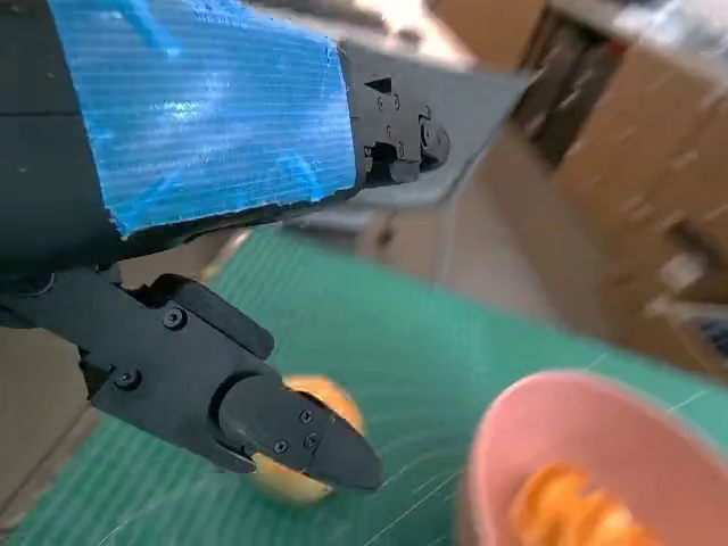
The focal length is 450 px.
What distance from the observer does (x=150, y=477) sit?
26.5 cm

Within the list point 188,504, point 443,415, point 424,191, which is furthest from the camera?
point 424,191

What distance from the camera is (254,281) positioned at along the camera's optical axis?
0.413 metres

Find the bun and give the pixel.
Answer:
[299,479]

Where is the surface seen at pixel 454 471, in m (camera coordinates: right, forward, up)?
(0.067, 0.325, -0.143)

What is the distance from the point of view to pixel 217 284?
39.7 cm

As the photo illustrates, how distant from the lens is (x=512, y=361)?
16.95 inches

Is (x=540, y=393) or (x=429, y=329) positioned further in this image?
(x=429, y=329)

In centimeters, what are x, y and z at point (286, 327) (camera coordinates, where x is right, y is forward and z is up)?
(-6.6, 38.4, -4.4)

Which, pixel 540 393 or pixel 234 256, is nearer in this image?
pixel 540 393

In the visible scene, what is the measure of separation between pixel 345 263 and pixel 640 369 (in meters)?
0.341

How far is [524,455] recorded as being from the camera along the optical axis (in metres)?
0.294

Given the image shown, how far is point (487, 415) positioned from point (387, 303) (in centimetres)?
21.4

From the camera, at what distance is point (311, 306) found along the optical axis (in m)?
0.410

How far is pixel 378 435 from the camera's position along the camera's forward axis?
13.02 inches

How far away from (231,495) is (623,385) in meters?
0.393

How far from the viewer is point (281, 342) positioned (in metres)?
0.370

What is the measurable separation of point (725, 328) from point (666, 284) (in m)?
0.316
